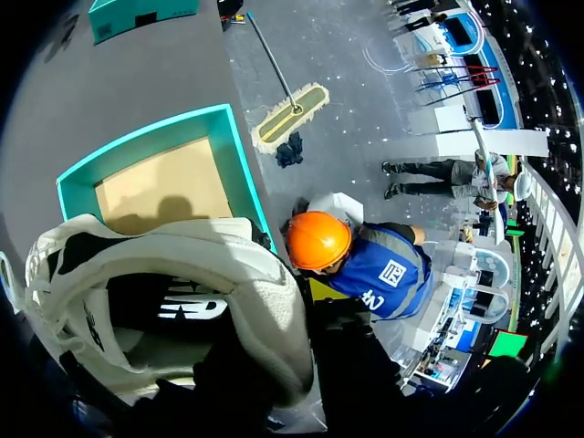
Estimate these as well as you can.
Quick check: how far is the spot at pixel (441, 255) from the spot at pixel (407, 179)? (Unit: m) 3.08 m
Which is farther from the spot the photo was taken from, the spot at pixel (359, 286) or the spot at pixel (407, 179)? the spot at pixel (407, 179)
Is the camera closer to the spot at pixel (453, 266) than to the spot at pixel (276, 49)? no
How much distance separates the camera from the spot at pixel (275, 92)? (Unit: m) 1.22 m
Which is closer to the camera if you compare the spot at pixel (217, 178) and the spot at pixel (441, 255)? the spot at pixel (217, 178)
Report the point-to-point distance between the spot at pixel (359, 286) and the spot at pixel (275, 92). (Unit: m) 1.33 m
